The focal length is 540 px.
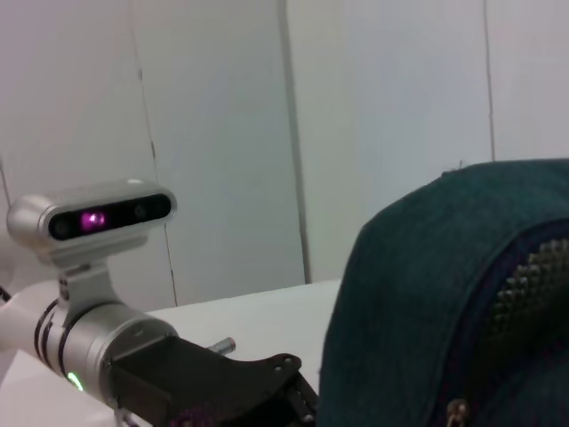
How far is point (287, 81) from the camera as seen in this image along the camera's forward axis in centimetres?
129.8

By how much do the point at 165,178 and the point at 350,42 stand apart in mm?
613

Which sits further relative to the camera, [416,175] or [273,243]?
[273,243]

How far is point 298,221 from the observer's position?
56.69 inches

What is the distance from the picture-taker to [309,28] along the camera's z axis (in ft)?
3.626

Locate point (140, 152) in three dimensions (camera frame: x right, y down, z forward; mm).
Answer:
(-364, -152, 1306)

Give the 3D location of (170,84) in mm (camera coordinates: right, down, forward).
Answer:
(-282, -305, 1266)

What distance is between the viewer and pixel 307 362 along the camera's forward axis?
20.92 inches

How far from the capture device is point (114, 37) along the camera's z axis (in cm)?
121.0

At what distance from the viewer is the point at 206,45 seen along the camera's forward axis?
49.36 inches

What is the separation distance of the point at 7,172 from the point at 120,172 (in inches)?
9.80

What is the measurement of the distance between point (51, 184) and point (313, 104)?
0.650 m

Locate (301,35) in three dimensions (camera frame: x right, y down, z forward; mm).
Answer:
(24, -386, 1156)

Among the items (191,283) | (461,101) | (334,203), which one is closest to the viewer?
(461,101)

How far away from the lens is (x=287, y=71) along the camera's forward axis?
1.284 m

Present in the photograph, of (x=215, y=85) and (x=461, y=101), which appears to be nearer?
(x=461, y=101)

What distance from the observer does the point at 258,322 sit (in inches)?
24.99

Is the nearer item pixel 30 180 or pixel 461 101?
pixel 461 101

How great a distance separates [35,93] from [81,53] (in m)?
0.138

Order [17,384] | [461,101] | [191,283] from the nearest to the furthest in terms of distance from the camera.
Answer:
[17,384] → [461,101] → [191,283]

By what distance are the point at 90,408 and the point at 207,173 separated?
91.8 cm

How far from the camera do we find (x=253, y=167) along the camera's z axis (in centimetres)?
136.9

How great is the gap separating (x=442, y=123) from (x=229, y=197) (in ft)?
2.480
